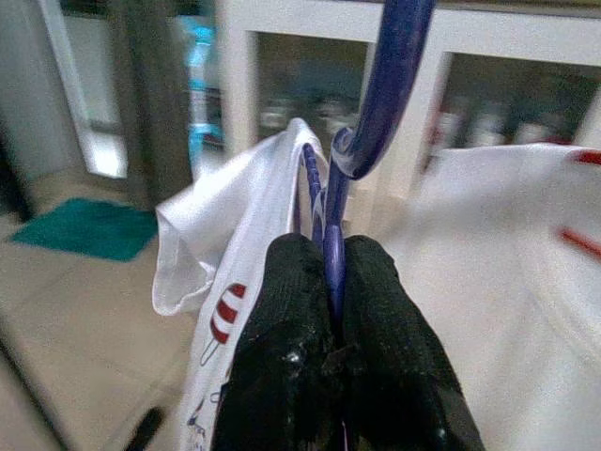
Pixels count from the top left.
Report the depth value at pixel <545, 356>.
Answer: 26 cm
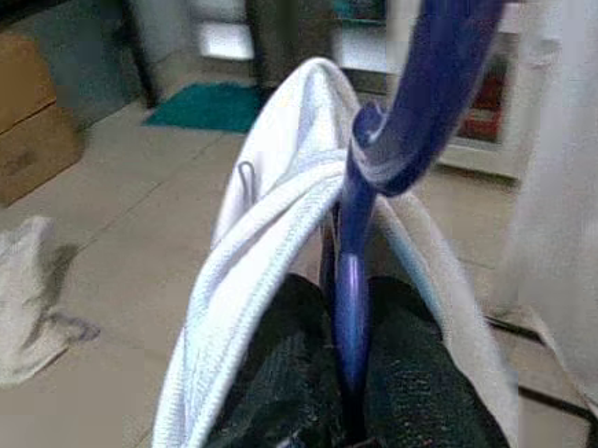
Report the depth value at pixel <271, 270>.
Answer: 8 cm
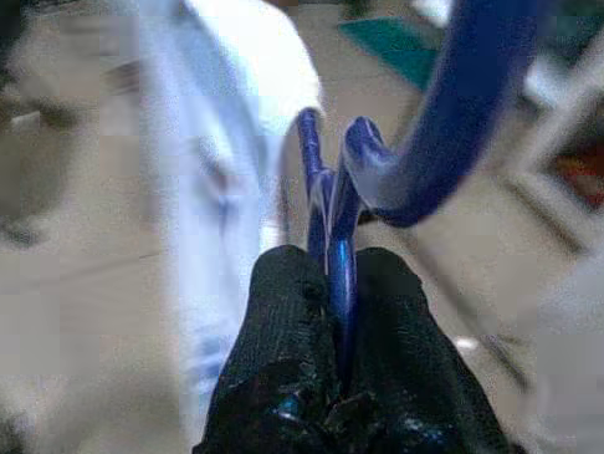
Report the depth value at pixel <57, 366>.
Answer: 91 cm
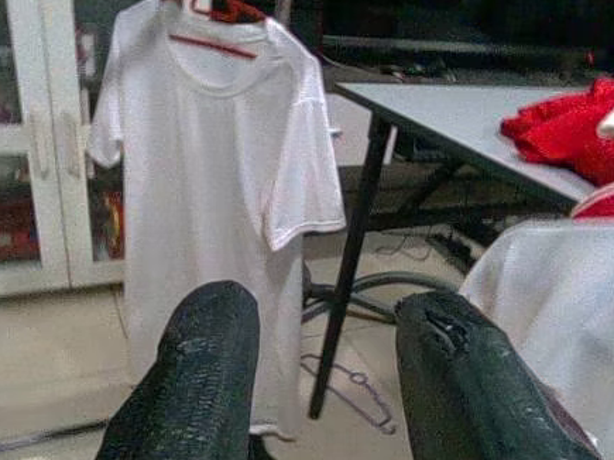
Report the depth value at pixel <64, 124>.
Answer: 126 cm
